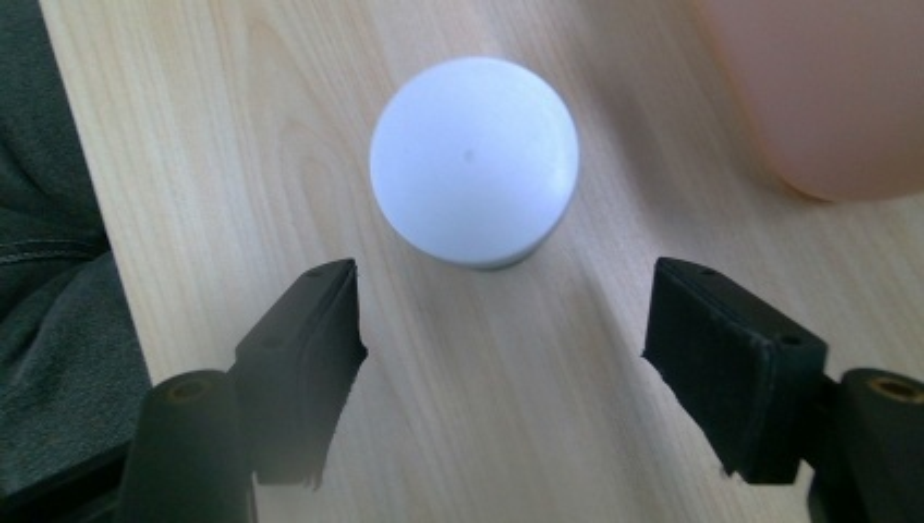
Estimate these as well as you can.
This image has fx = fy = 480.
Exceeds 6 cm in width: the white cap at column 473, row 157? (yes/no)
No.
